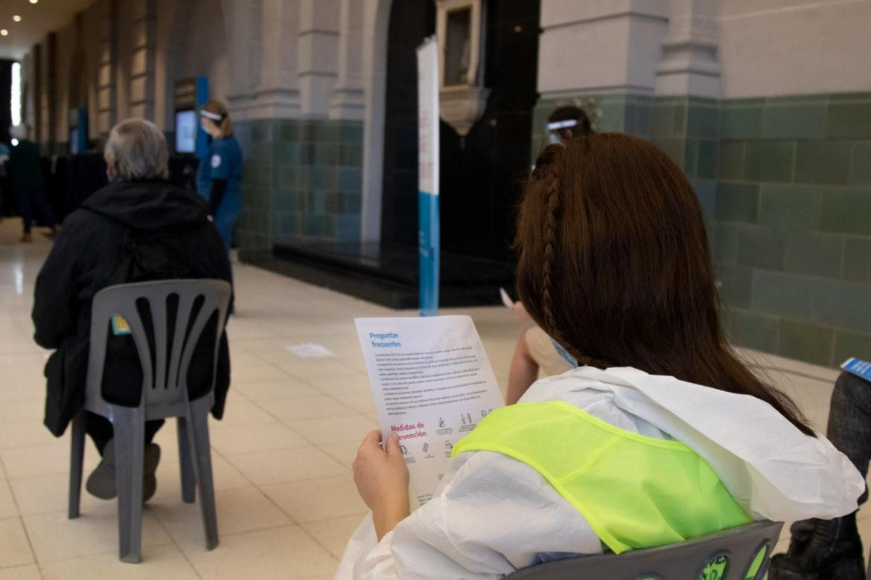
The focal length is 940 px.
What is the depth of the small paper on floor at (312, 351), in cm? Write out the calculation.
Edge pixels: (288, 350), (329, 350)
Actual size ≈ 26.0 cm
Apparent size = 329 - 288 = 41 px
Distance from the camera = focal length · actual size / apparent size = 940 · 26.0 / 41 = 596.1 cm
